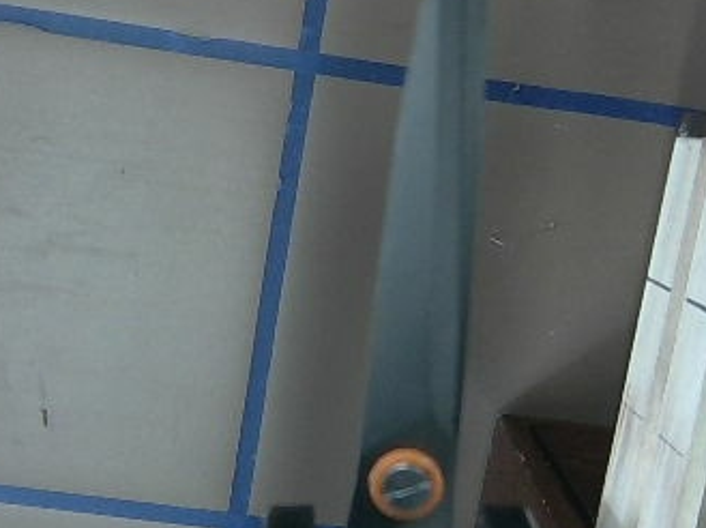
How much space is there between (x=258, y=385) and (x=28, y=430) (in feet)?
0.39

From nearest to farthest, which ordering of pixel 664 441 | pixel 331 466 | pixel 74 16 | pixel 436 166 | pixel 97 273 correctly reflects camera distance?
pixel 436 166 → pixel 664 441 → pixel 74 16 → pixel 97 273 → pixel 331 466

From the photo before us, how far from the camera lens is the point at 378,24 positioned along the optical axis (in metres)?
0.46

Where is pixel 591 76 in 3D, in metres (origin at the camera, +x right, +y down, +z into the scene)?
(0.114, -0.090, 0.473)

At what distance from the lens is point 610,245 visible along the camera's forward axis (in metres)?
0.49

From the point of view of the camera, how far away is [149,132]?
1.537 feet

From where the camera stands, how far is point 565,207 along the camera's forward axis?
48.9 centimetres

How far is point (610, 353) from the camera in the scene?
51.0 centimetres

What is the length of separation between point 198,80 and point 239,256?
8.8 centimetres

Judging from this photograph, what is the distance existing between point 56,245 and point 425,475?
368mm

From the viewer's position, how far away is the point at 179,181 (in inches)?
18.70

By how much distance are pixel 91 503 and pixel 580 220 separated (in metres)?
0.29

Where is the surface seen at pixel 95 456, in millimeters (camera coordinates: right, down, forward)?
(-131, 98, 509)

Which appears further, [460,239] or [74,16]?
[74,16]

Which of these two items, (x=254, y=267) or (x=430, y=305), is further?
(x=254, y=267)

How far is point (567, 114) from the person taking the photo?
47.7 cm

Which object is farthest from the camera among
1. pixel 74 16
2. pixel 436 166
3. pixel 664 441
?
pixel 74 16

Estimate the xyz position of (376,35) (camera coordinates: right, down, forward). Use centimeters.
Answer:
(1.1, -10.8, 46.3)

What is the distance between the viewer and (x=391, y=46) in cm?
46.4

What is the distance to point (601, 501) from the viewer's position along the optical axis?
424 mm

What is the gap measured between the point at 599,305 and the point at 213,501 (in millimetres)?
221

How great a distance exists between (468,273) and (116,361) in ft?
1.25

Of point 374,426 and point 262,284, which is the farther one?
point 262,284
